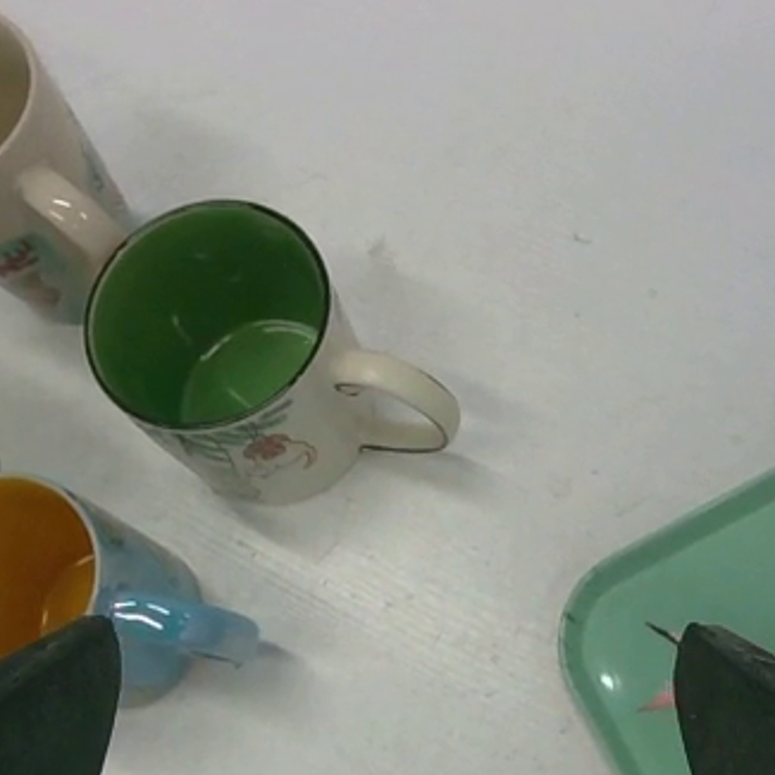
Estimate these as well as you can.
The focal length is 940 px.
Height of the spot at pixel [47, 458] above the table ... 0.000 m
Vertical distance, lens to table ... 0.436 m
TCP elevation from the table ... 0.289 m
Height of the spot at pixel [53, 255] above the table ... 0.070 m
